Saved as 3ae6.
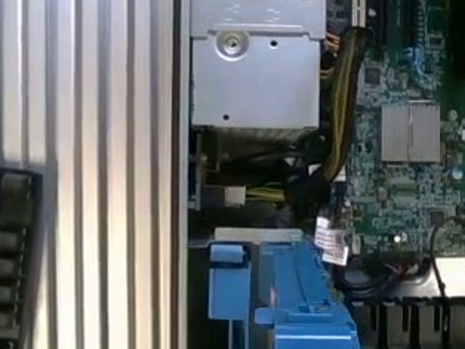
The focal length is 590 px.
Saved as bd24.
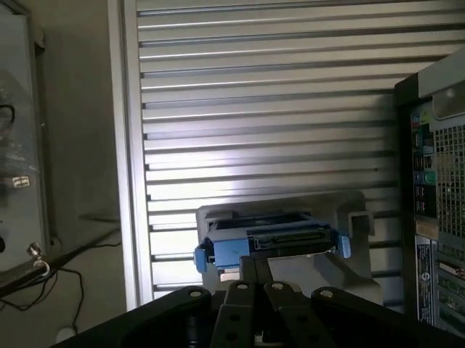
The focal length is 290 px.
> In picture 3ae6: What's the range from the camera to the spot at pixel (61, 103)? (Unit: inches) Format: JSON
{"answer_in": 18.2}
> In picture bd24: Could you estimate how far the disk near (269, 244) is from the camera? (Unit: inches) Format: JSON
{"answer_in": 8.5}
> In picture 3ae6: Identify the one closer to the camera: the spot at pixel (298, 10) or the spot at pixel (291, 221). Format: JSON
{"answer": "spot at pixel (298, 10)"}
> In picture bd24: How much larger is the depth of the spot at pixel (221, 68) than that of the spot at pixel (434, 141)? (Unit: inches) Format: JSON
{"answer_in": 2.3}
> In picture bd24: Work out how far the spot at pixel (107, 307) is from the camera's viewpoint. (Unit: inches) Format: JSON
{"answer_in": 47.9}
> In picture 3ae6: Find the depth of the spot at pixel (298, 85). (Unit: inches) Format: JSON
{"answer_in": 11.4}
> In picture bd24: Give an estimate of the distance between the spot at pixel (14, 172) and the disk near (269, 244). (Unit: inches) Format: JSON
{"answer_in": 46.8}
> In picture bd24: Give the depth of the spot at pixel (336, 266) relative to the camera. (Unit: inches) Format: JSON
{"answer_in": 11.1}
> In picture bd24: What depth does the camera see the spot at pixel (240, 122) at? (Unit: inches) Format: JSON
{"answer_in": 14.5}
